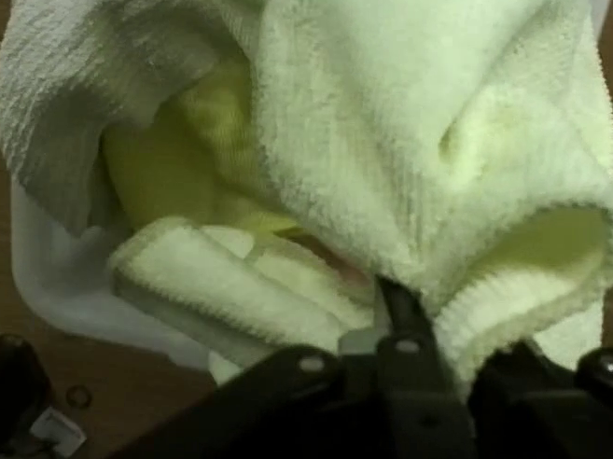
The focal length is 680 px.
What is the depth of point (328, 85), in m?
0.163
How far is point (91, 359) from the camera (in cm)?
82.6
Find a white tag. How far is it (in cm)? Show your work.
Pixel: (53, 428)
Edge pixels: (38, 417), (78, 447)
Size in the image = √((78 − 38)² + (447 − 417)²) = 50 px
Physical size ≈ 6.4 cm
Distance = focal length × physical size ÷ size in the image = 680 × 6.4 ÷ 50 = 87.0 cm
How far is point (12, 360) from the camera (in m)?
0.804
